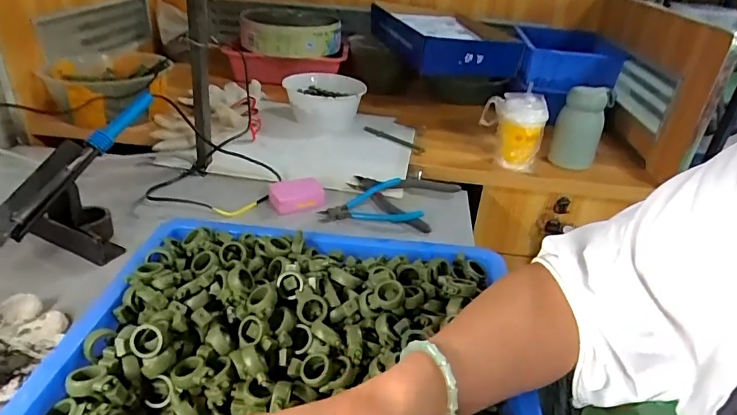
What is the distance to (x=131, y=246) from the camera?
24.04 inches

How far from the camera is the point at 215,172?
2.678ft

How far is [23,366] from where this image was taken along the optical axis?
43.9 cm

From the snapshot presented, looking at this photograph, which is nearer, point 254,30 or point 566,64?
point 566,64

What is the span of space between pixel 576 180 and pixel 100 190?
2.655 ft

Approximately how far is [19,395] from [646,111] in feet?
3.625

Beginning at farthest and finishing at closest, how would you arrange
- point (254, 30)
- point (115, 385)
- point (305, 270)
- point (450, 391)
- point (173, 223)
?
point (254, 30)
point (173, 223)
point (305, 270)
point (115, 385)
point (450, 391)

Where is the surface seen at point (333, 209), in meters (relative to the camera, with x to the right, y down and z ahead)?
(-0.052, 0.002, 0.696)

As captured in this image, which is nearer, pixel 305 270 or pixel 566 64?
pixel 305 270

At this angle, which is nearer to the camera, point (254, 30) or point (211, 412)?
point (211, 412)

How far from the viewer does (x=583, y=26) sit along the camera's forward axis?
120.9 centimetres

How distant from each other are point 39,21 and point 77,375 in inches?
40.51

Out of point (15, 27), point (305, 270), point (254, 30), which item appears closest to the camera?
point (305, 270)

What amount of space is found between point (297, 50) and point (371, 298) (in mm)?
917

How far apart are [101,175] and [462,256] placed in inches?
24.29

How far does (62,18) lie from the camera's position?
1116 millimetres

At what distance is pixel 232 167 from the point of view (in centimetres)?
80.4

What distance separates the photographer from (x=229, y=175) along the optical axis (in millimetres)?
810

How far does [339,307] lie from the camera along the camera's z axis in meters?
0.423

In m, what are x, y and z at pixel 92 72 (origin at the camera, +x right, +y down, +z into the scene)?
(-0.581, -0.283, 1.001)

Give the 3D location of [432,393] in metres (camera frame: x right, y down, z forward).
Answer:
(0.037, 0.108, 0.275)

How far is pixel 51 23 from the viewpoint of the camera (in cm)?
110.7

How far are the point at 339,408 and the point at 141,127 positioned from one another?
834mm
